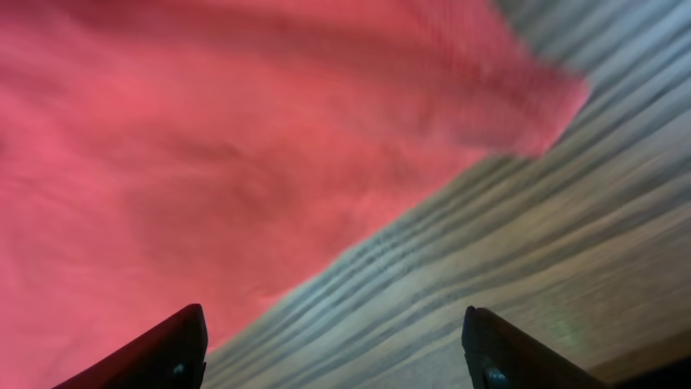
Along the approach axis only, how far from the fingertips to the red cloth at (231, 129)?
That'd be 4.7 cm.
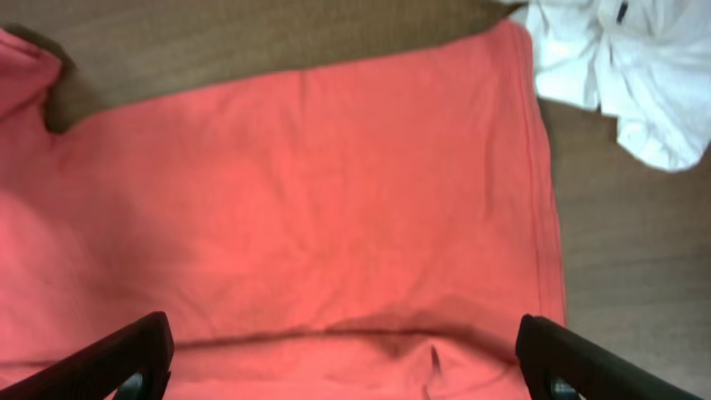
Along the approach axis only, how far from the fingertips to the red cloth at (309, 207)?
That'd be 18.3 cm.
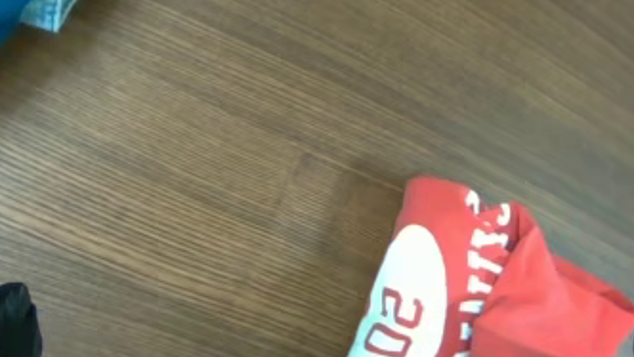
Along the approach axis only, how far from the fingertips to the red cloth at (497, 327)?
That'd be 16.4 cm.
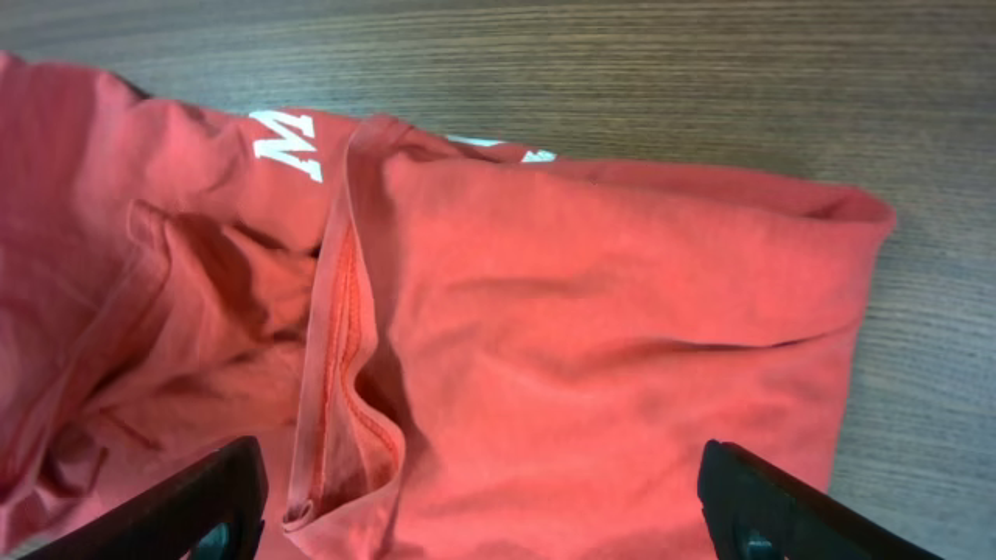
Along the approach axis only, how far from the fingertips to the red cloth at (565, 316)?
That'd be 10.3 cm.
